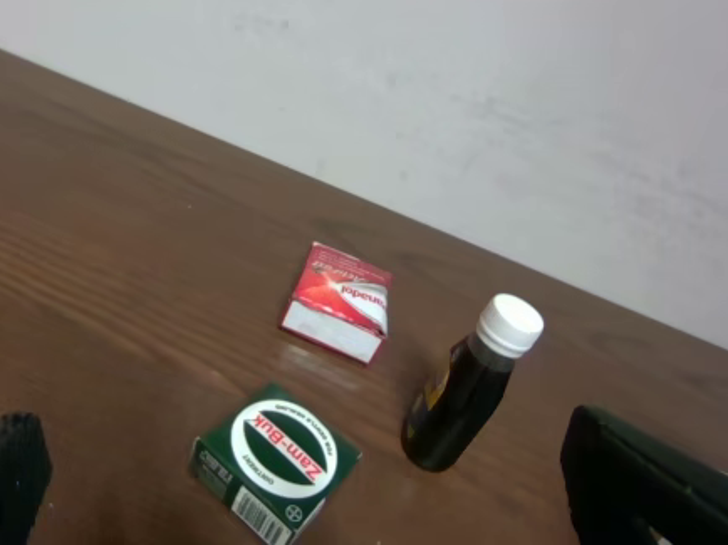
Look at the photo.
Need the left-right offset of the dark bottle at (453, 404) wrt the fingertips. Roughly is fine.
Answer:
9 cm right
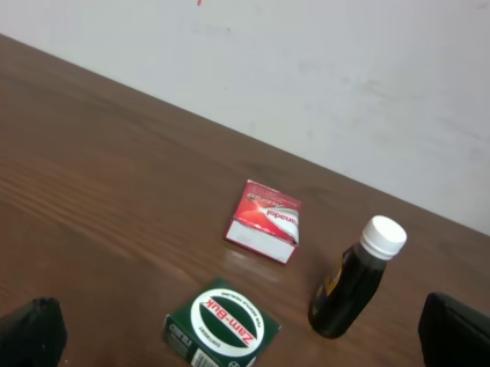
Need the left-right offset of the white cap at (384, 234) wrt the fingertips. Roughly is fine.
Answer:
11 cm right
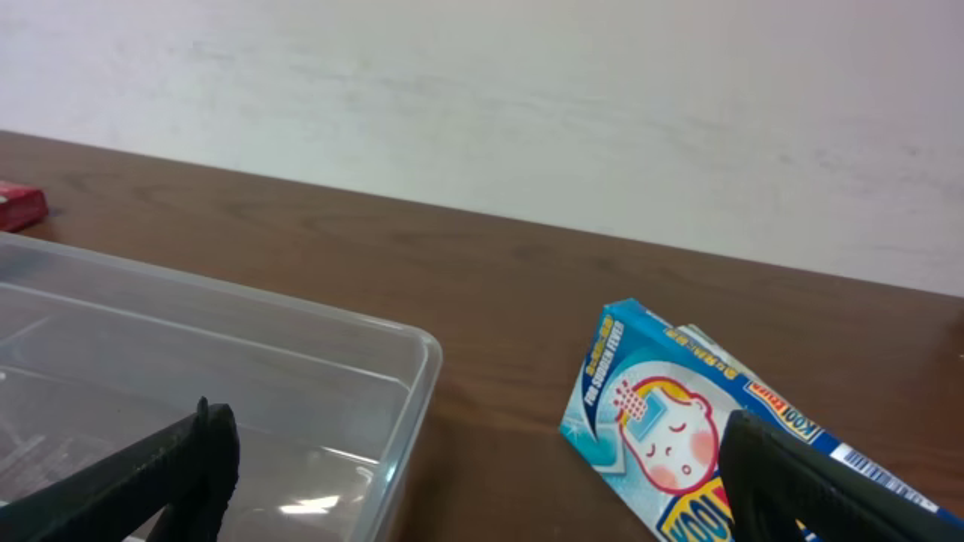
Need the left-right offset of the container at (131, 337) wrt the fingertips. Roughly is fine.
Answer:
20 cm left
